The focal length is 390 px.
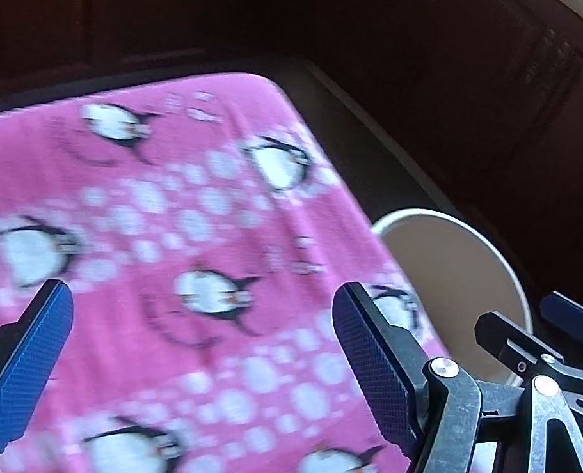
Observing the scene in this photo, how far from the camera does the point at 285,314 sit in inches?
10.17

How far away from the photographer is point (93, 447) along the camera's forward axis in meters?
0.173

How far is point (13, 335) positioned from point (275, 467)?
0.579ft

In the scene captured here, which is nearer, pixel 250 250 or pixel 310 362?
pixel 310 362

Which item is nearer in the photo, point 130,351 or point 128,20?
point 130,351

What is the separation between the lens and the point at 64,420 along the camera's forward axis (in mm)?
176

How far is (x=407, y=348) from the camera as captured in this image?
9.0 cm

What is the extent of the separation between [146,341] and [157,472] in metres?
0.081

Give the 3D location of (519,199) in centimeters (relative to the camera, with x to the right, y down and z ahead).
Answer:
(65.9, -8.2, 98.9)

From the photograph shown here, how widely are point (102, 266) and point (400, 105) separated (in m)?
1.211

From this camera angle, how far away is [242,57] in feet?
4.383

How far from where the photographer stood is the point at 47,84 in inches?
37.36

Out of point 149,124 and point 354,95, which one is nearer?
point 149,124

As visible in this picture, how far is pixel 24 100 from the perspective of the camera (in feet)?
3.025

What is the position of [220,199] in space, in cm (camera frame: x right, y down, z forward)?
(-5.1, -2.7, 28.2)

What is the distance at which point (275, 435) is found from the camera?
0.690 ft

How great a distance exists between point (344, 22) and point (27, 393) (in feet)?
4.803

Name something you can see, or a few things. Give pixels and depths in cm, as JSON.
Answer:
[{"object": "pink penguin tablecloth", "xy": [143, 257], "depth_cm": 24.6}]
